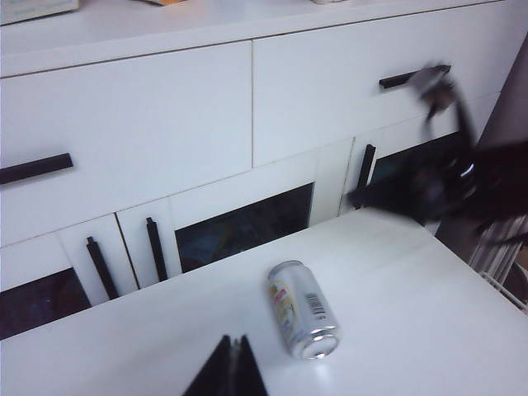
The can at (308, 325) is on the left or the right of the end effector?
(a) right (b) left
(a)
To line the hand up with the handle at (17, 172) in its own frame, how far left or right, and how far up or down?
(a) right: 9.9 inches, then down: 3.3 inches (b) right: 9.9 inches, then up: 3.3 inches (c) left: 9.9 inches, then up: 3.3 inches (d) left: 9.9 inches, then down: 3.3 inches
(d)
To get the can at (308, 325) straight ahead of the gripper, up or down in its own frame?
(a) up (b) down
(b)
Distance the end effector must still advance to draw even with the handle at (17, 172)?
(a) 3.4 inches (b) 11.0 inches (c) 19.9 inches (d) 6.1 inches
(b)
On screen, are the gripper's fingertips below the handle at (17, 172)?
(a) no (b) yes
(b)
